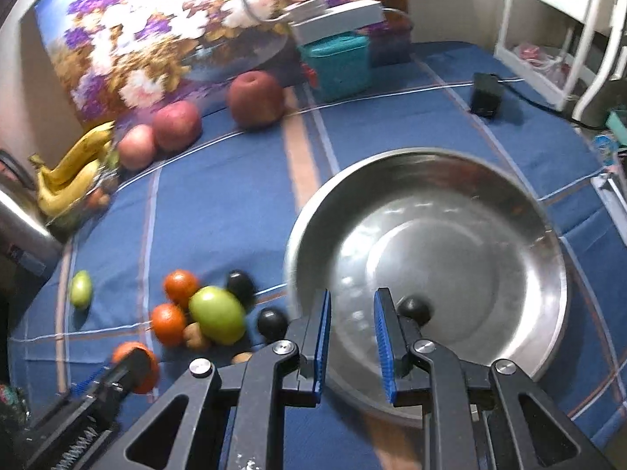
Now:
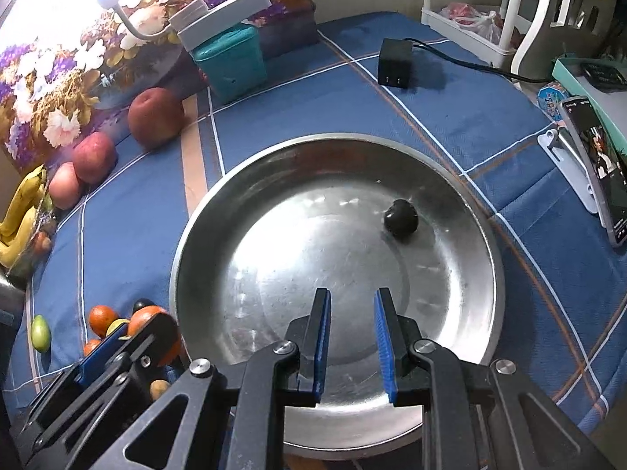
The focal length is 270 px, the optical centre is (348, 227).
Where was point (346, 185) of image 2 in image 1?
[447, 195]
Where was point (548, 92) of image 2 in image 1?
[602, 140]
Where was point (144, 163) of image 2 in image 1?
[238, 141]
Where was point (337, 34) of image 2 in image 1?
[427, 57]
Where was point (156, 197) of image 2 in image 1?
[255, 176]
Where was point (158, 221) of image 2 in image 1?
[257, 198]
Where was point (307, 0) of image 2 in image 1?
[407, 20]
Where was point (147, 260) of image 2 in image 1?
[243, 233]
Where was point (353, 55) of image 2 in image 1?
[445, 80]
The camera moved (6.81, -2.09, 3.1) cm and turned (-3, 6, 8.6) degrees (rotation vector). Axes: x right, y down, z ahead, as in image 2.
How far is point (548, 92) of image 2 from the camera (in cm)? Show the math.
Same point in image 1: (602, 140)
Lens distortion: too large to triangulate
Depth by eye ≈ 26.7 cm
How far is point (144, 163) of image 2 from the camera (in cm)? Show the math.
Same point in image 1: (238, 141)
Lens distortion: too large to triangulate
Depth by eye ≈ 26.7 cm
